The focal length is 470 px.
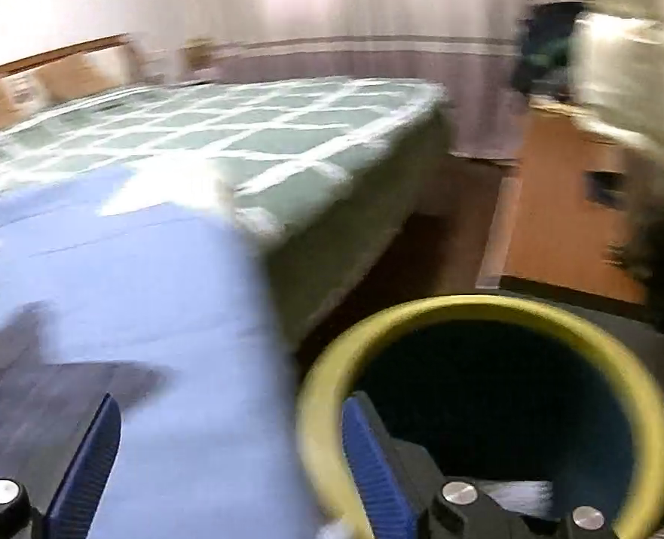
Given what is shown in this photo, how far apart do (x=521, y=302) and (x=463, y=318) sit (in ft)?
0.165

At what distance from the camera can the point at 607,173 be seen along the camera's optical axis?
2.906 feet

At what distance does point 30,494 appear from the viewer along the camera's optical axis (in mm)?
64

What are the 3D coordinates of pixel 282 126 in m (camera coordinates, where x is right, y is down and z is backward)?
(-0.152, -0.476, -1.482)

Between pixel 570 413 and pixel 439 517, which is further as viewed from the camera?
pixel 570 413

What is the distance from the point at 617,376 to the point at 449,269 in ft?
5.487

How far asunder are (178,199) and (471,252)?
1.775 metres

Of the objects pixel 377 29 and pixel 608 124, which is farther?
pixel 377 29

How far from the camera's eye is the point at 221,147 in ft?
4.275

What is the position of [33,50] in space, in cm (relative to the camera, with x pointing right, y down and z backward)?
(-178.5, -143.3, -223.1)

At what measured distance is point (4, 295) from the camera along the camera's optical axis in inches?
11.76

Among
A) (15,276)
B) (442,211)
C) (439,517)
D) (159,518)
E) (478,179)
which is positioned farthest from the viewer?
(478,179)

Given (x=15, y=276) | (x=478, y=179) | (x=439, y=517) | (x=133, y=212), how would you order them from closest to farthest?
(x=439, y=517) < (x=15, y=276) < (x=133, y=212) < (x=478, y=179)

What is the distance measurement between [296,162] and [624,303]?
79.5 centimetres

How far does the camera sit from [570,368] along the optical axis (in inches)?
12.81

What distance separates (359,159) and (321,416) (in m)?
1.029

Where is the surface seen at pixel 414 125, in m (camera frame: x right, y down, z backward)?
(0.321, -0.525, -1.639)

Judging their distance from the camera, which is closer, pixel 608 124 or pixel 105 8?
pixel 608 124

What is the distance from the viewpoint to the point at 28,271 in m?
0.332

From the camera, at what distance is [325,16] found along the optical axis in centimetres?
289.7

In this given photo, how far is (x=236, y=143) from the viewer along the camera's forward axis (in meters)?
1.323

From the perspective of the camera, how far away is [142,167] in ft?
1.599

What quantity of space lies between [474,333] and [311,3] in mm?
3172
